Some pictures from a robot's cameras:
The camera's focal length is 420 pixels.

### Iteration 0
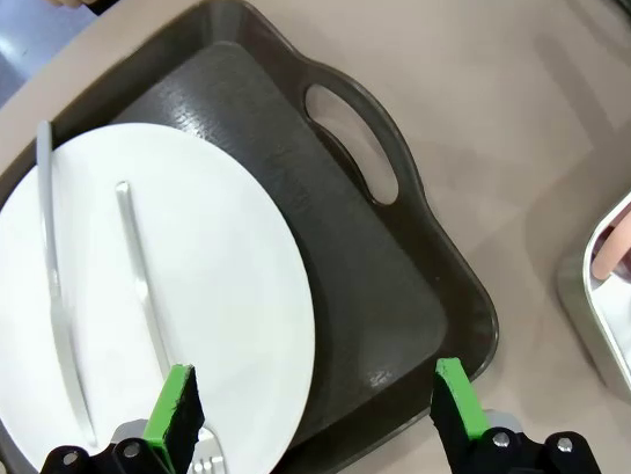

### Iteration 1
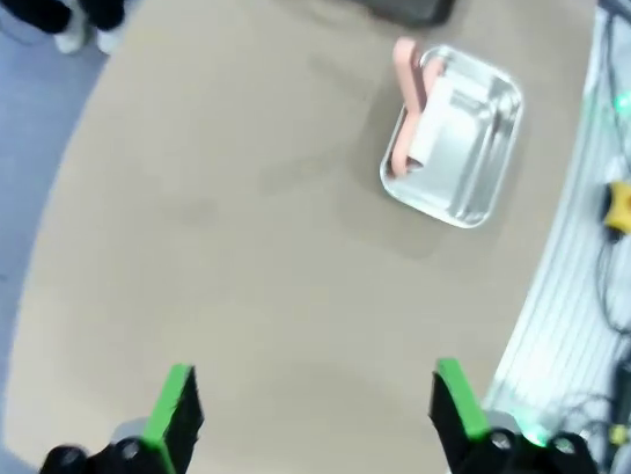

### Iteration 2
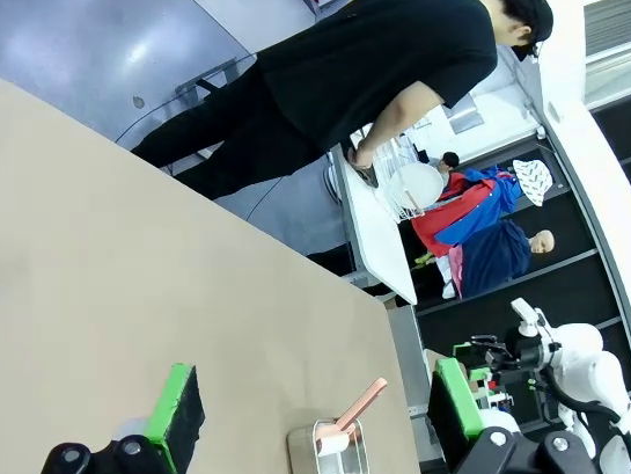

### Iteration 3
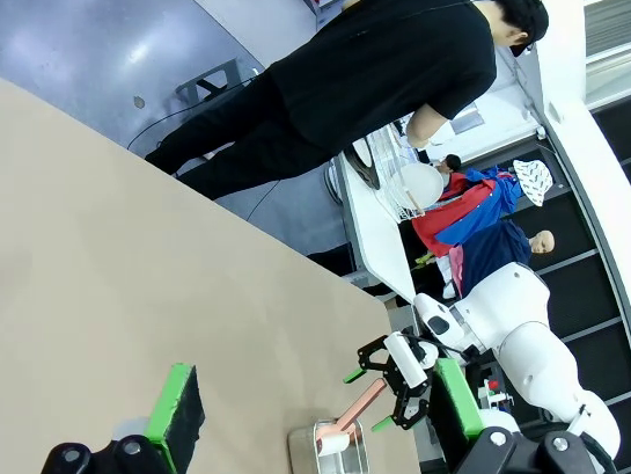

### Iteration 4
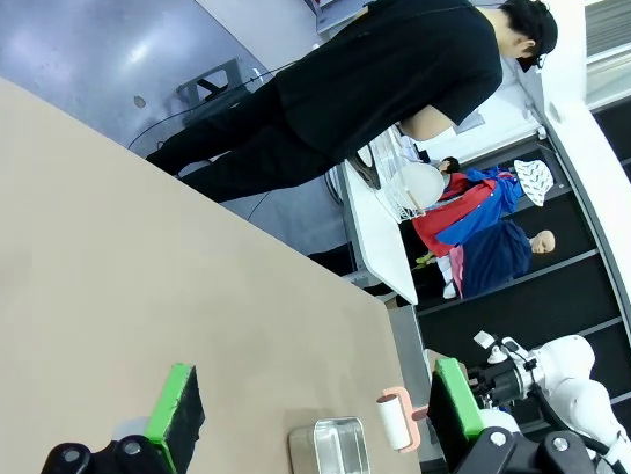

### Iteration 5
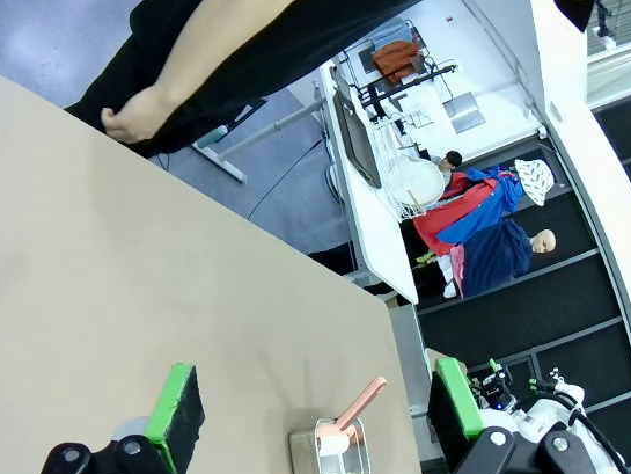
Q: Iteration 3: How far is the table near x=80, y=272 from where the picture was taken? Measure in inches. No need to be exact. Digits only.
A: 16
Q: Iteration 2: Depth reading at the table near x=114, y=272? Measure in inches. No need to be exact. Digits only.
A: 17
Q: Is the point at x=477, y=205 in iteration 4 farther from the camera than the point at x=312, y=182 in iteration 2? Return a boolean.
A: False
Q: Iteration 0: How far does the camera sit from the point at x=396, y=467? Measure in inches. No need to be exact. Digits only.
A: 9
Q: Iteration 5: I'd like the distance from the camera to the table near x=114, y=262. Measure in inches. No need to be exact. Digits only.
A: 17
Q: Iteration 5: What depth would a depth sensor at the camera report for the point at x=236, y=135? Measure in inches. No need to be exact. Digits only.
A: 102
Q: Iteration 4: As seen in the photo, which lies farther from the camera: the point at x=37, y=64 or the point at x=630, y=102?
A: point at x=630, y=102
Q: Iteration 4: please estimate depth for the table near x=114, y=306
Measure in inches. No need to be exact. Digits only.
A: 17
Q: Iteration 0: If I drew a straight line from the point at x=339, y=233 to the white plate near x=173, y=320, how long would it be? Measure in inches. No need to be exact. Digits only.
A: 4
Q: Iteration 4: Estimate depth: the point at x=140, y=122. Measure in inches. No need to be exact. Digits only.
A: 75
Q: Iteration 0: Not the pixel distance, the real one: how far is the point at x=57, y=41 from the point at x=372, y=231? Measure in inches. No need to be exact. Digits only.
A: 69
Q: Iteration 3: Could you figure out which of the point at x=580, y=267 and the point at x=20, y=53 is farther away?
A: point at x=580, y=267
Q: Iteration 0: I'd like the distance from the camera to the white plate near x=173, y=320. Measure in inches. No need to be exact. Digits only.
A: 9
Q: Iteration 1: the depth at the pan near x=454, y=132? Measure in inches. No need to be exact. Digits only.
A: 19
